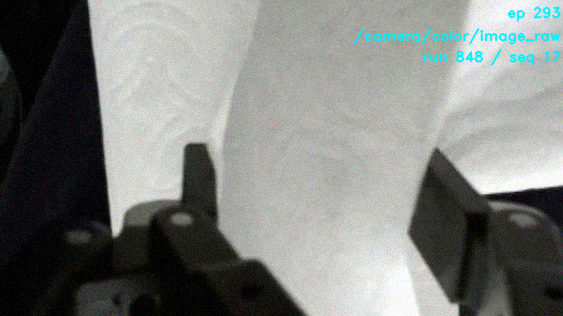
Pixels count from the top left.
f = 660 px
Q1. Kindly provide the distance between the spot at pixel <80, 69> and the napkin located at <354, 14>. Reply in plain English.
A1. approx 12.2 centimetres

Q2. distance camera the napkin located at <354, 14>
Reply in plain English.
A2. Looks like 18.1 centimetres.

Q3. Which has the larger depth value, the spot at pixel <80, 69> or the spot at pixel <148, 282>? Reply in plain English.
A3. the spot at pixel <80, 69>

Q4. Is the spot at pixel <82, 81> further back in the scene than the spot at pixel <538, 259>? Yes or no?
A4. yes

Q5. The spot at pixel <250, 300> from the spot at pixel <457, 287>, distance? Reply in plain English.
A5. 6.5 centimetres

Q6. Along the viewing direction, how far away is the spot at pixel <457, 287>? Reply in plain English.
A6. I'd estimate 14.6 centimetres.

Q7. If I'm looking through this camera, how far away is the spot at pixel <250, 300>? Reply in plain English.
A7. I'd say 9.5 centimetres.

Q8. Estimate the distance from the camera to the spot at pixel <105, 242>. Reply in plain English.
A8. The depth is 11.5 centimetres.

